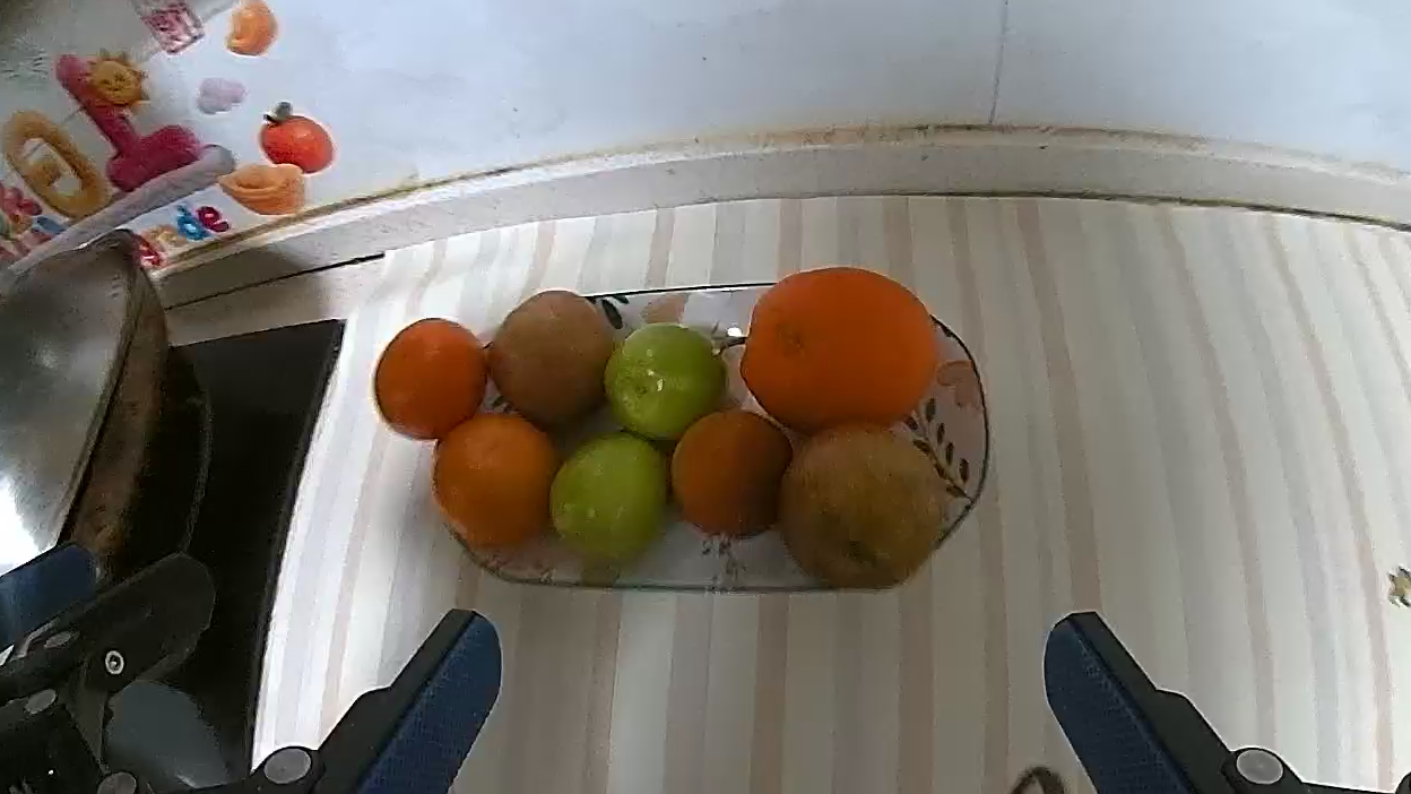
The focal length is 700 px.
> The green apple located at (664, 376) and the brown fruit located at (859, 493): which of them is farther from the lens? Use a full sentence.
Of the green apple located at (664, 376) and the brown fruit located at (859, 493), the one farther from the camera is the green apple.
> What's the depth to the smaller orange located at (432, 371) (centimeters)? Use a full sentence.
Measured from the camera, the smaller orange located at (432, 371) is 30.0 centimeters away.
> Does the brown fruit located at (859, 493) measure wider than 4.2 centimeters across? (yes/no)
Yes
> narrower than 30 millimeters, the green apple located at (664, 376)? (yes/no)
No
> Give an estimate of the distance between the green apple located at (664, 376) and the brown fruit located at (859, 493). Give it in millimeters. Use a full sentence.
The distance of the green apple located at (664, 376) from the brown fruit located at (859, 493) is about 103 millimeters.
